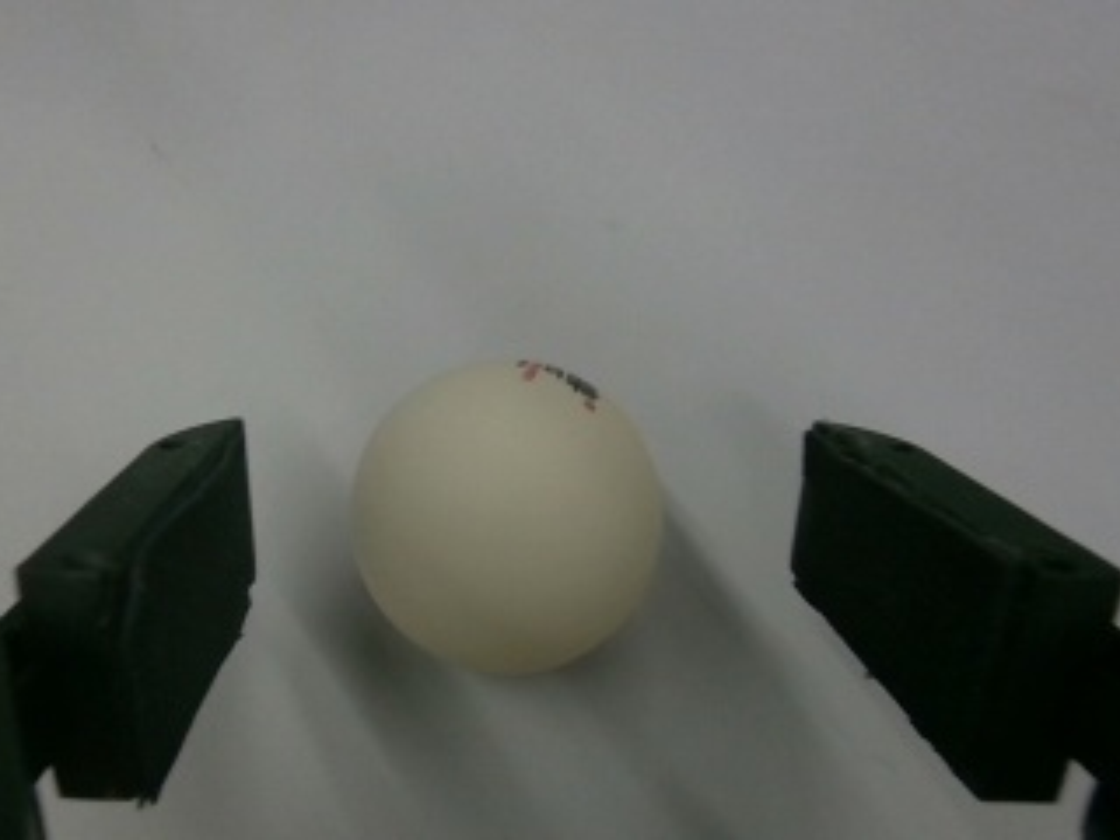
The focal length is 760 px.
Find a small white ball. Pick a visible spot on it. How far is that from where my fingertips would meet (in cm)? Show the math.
Where the fingertips would meet: pixel (521, 463), depth ~ 11.2 cm
Small white ball: pixel (509, 519), depth ~ 8.2 cm
Ahead = object depth - fingertip depth = 8.2 - 11.2 = -3.0 cm
Right of the fingertips ~ -0.4 cm
Down from the fingertips ~ 0.4 cm
Total distance = sqrt(ahead**2 + right**2 + down**2) = sqrt((-3.0)**2 + (-0.4)**2 + 0.4**2) = 3.1 cm
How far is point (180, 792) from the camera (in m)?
0.10
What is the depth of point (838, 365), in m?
0.13
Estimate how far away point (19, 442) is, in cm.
12.3
